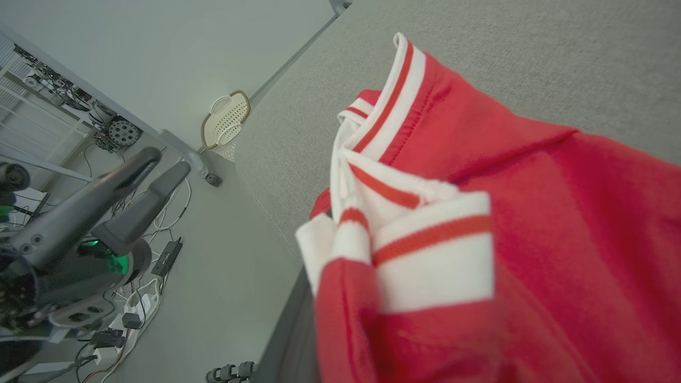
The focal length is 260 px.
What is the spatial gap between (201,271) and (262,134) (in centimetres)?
60.7

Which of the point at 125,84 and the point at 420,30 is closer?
the point at 420,30

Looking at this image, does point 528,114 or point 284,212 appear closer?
point 528,114

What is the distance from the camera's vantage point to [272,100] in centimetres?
45.1

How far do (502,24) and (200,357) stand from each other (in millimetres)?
873

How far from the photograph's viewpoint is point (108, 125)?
1.552m

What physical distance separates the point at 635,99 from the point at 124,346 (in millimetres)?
1250

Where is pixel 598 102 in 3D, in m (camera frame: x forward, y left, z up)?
(0.164, -0.166, 0.056)

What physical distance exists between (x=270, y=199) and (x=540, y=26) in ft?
1.059

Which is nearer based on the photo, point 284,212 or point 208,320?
point 284,212

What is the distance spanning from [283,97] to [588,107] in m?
0.384

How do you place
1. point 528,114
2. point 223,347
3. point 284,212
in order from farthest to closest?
point 223,347 > point 284,212 > point 528,114

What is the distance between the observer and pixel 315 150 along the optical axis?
314 millimetres

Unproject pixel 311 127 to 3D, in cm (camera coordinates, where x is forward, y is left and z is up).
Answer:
(34.1, 3.9, 8.0)

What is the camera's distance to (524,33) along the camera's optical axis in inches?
9.04

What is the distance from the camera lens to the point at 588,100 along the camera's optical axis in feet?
0.552

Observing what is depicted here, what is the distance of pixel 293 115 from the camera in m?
0.386

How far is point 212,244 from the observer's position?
0.851 metres

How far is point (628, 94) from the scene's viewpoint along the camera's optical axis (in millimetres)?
157

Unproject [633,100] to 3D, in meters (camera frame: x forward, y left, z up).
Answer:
(0.153, -0.180, 0.055)

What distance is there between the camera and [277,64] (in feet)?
3.419

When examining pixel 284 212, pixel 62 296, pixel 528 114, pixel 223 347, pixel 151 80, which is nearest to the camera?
pixel 62 296

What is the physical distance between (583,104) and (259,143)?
36.9 centimetres
